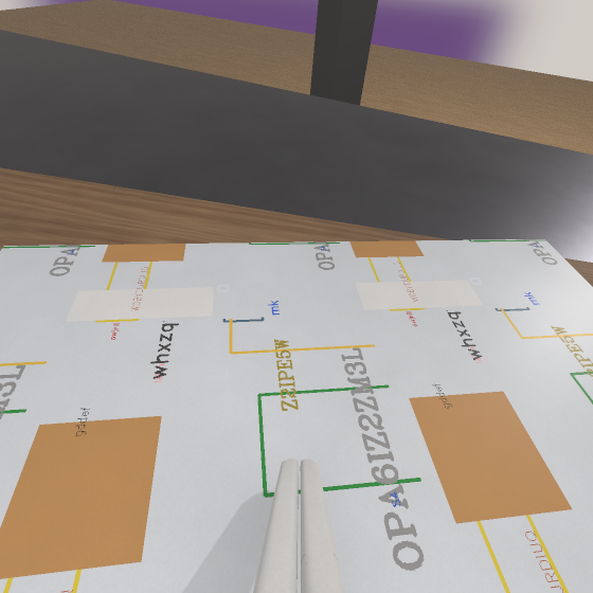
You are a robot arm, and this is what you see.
Question: Camera distance of the point at (268, 409) (cm)?
Answer: 13.7 cm

Question: Camera distance of the point at (392, 429) (cm)?
Answer: 13.4 cm

Question: Camera distance of the point at (267, 246) (cm)?
Answer: 20.7 cm

Question: Camera distance of the point at (46, 172) (cm)?
Answer: 24.9 cm

